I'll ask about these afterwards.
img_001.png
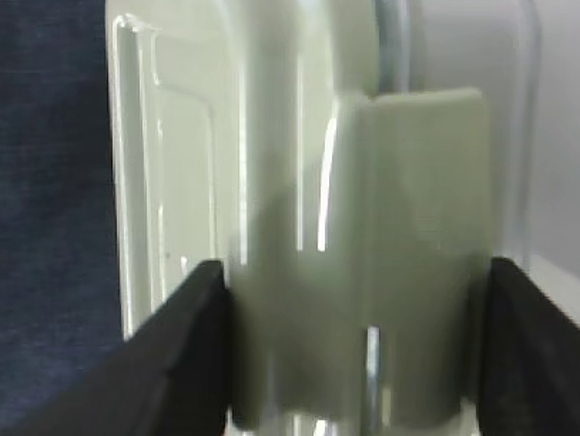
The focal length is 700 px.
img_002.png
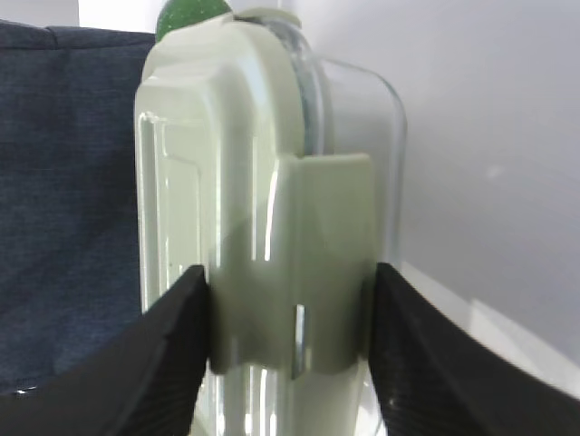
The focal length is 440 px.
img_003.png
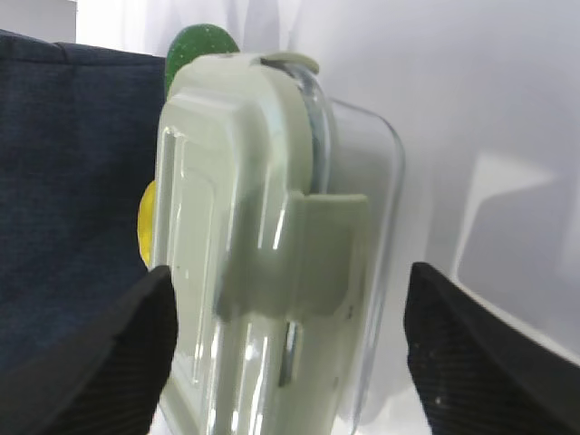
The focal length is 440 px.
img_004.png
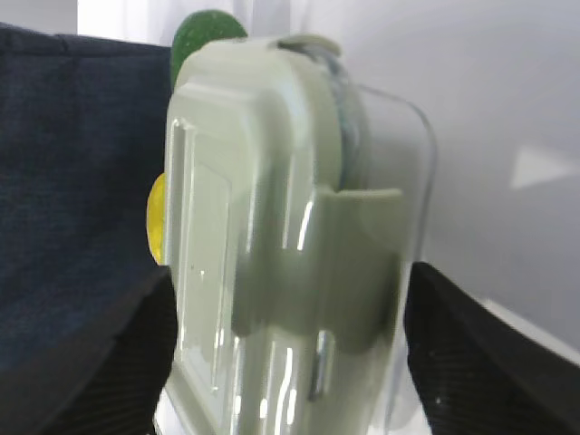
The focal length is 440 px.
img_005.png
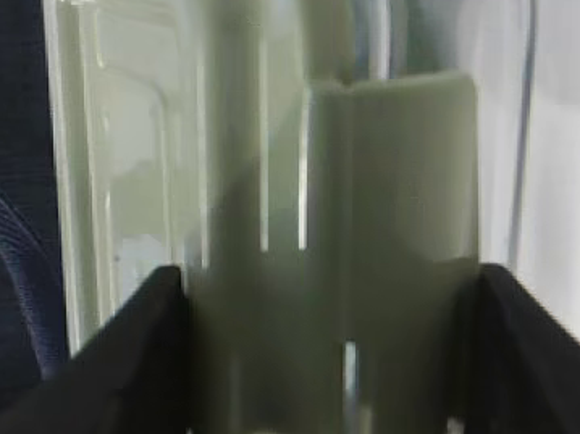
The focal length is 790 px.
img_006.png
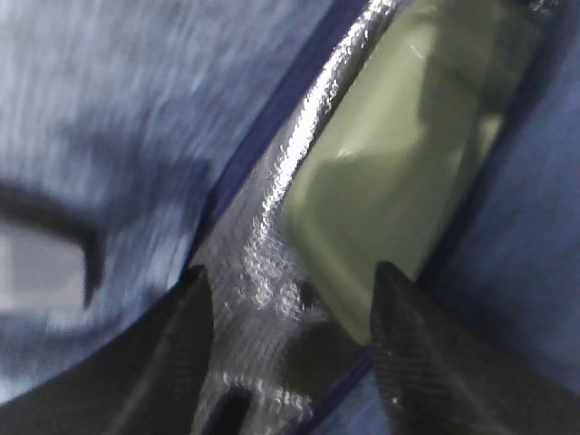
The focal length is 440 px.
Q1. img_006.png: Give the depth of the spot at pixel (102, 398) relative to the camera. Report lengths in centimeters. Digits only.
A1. 6.4

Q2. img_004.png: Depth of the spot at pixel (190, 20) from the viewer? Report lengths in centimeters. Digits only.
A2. 20.1

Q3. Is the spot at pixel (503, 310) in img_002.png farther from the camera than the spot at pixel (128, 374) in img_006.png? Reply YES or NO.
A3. YES

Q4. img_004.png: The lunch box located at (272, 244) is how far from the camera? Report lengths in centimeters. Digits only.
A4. 10.3

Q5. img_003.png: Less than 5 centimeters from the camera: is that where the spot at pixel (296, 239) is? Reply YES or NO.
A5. NO

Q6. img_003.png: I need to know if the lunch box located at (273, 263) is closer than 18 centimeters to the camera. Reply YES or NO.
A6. YES

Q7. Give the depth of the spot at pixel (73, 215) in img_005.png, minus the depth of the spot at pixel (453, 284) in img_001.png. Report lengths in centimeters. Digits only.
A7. 6.1

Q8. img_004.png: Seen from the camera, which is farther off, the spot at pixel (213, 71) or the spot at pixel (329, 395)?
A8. spot at pixel (213, 71)

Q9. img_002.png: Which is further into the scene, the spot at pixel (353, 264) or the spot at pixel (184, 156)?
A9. spot at pixel (184, 156)

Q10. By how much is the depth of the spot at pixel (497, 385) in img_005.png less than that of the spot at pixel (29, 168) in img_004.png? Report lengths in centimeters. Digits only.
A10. 14.4

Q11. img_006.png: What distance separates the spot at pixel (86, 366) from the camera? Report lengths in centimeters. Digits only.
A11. 7.5

